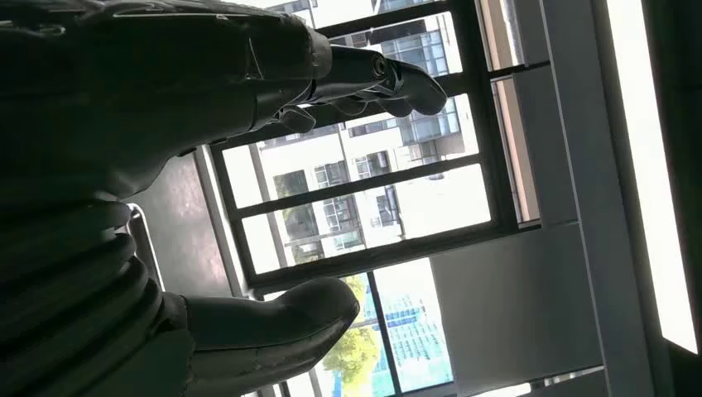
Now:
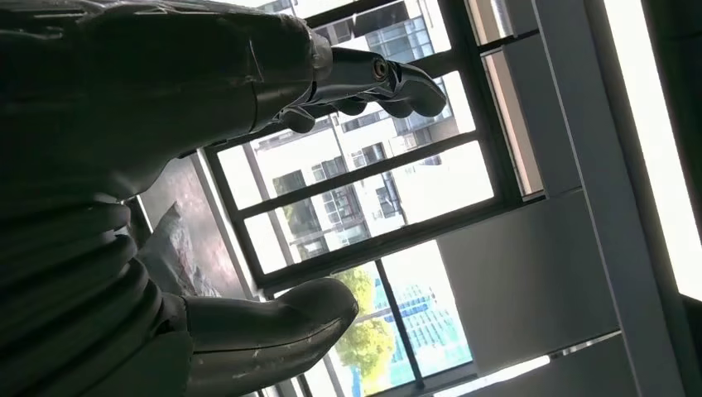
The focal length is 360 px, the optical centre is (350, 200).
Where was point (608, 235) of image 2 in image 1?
[599, 270]
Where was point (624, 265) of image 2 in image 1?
[612, 301]
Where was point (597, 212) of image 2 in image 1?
[590, 246]
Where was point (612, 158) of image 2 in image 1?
[610, 194]
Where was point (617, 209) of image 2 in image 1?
[611, 245]
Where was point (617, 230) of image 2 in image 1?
[608, 266]
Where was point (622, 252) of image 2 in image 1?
[612, 288]
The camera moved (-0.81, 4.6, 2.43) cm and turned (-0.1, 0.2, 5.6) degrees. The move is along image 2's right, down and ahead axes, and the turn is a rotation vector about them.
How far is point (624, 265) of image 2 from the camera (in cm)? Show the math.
Same point in image 1: (612, 301)
Lens distortion: small
Without the rotation = (612, 301) rotated by (0.1, -0.2, -5.6) degrees = (619, 274)
Parallax in y = 274 - 265 = 9 px, too small to triangulate
Depth by eye ≈ 163.2 cm
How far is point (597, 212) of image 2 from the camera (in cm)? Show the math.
Same point in image 1: (590, 246)
Lens distortion: small
Without the rotation = (590, 246) rotated by (0.1, -0.2, -5.6) degrees = (591, 222)
Parallax in y = 222 - 212 = 10 px
Pixels from centre = 222 - 200 = 22 px
Depth = (focal length × move down - pixels from centre × move ahead) / parallax = (360 × 4.6 - 22 × 2.43) / 10 = (1656 - 53.46) / 10 = 1602.54 / 10 = 160.3 cm
